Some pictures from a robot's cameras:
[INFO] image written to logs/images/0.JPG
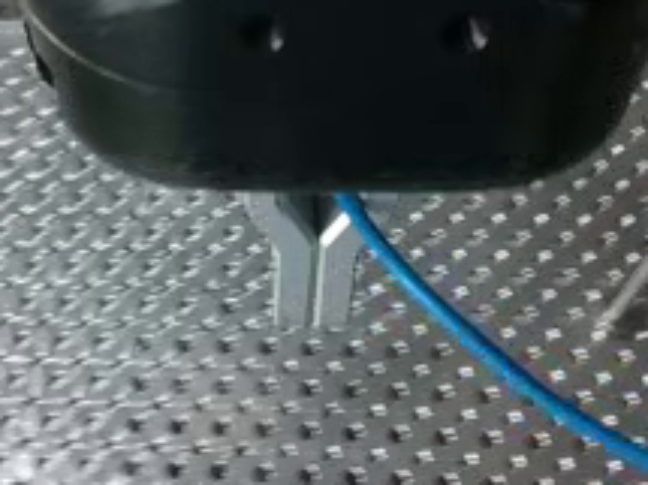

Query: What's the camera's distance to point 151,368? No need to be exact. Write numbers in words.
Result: Forty-three centimetres
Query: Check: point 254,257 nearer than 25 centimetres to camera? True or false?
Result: False
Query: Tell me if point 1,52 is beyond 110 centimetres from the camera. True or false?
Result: False
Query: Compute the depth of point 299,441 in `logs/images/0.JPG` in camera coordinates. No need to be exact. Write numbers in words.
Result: Forty-two centimetres
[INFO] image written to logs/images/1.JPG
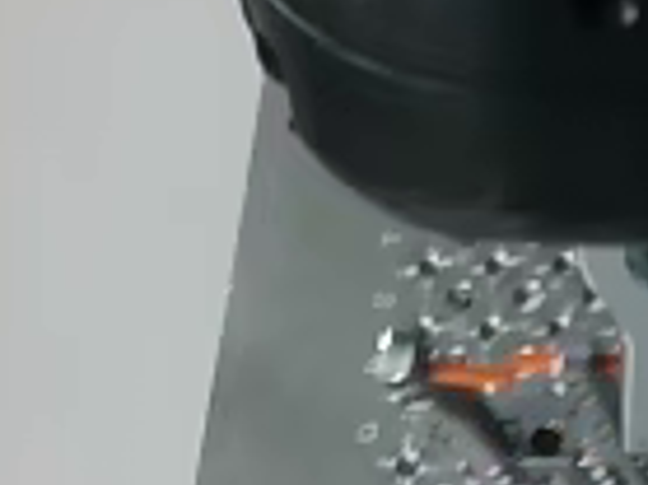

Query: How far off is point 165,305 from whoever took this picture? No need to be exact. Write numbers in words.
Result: Forty-five centimetres
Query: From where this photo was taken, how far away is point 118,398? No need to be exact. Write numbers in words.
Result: Forty-four centimetres
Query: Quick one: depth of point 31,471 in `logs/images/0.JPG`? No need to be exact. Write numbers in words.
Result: Forty-one centimetres
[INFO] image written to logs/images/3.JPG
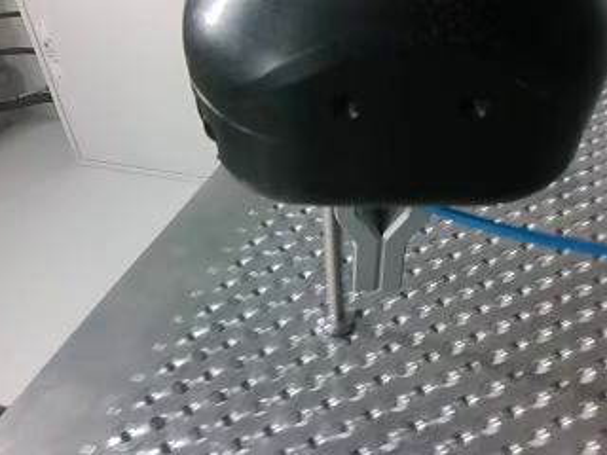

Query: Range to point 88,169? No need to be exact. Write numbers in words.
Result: One hundred seventy-six centimetres
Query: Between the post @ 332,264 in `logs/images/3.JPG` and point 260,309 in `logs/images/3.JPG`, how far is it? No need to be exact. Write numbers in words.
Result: Six centimetres
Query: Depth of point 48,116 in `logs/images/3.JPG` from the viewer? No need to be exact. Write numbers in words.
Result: Two hundred two centimetres
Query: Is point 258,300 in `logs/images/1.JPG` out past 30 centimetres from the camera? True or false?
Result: True
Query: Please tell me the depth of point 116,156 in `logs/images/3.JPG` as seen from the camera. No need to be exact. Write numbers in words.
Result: One hundred seventy-one centimetres
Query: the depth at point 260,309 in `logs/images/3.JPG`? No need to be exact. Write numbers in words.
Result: Thirty-one centimetres
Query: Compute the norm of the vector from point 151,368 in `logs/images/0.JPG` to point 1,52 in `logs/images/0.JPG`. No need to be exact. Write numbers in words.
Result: Twenty-one centimetres
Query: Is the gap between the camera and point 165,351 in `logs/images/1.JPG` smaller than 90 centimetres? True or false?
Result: True
